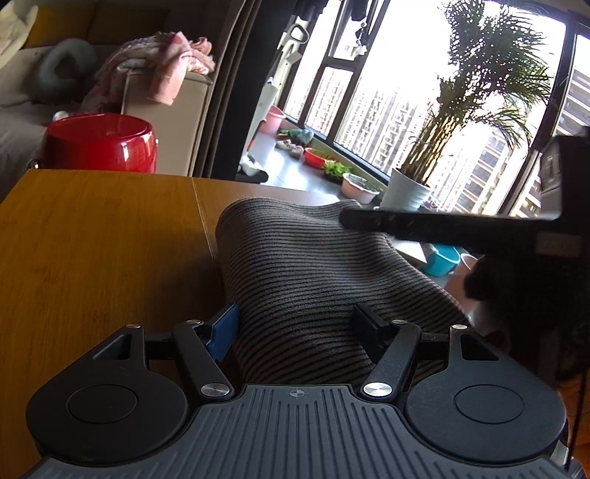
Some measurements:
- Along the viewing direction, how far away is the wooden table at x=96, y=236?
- 8.5 in or so.
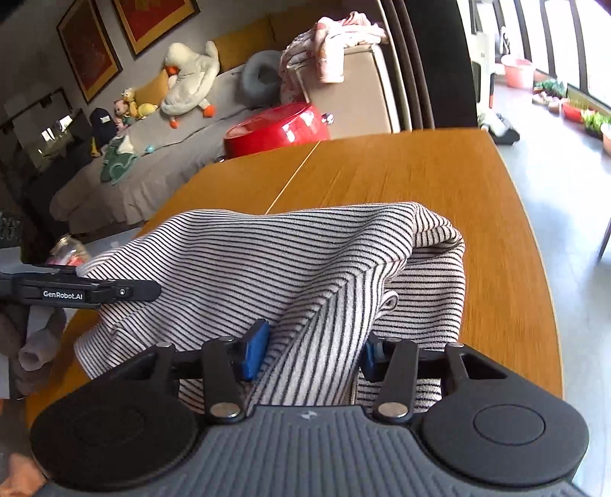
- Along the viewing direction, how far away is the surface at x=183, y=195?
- 18.8 in or so.
